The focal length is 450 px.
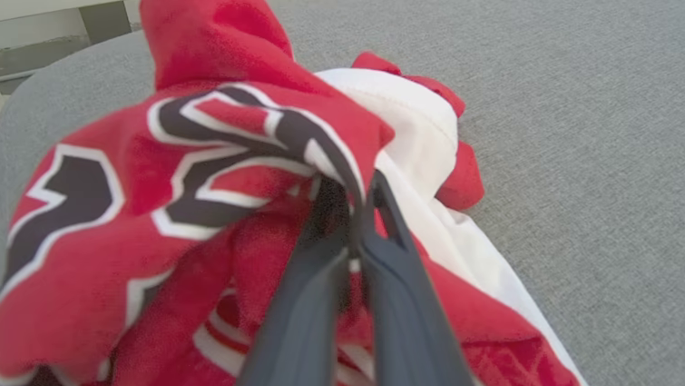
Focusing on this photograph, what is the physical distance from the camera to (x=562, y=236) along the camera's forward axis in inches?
6.93

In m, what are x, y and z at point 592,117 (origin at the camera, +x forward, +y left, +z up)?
(0.218, -0.124, 0.037)

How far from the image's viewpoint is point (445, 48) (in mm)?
237

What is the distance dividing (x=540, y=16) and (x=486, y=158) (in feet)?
0.444

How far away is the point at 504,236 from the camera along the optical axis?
173 millimetres

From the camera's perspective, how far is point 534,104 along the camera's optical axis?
218 millimetres

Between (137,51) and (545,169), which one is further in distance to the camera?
(137,51)

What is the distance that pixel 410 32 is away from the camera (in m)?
0.241

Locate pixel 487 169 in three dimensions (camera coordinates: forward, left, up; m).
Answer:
(0.191, -0.062, 0.010)

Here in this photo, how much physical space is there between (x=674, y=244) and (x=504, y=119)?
3.34 inches

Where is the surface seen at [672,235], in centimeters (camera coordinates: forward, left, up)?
(18.4, -13.6, -1.8)

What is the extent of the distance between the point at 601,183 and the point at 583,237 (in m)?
0.033

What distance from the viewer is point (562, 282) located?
16.4cm

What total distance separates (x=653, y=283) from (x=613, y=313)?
25mm

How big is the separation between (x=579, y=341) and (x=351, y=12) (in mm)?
194

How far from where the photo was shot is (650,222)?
18.6cm

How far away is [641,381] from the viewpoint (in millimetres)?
147

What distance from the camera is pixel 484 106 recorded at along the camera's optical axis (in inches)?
8.38
